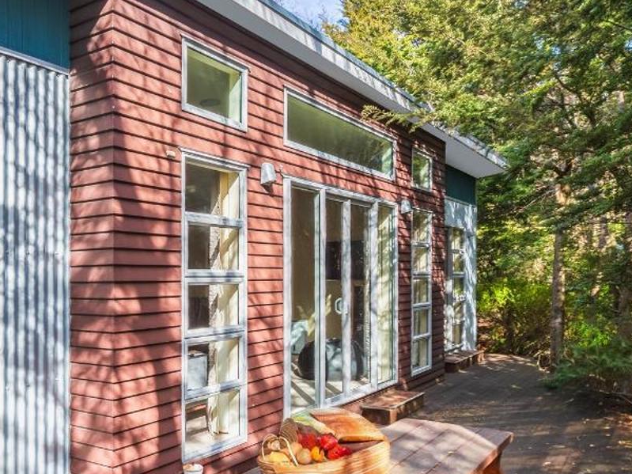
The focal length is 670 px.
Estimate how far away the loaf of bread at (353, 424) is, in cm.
269.7
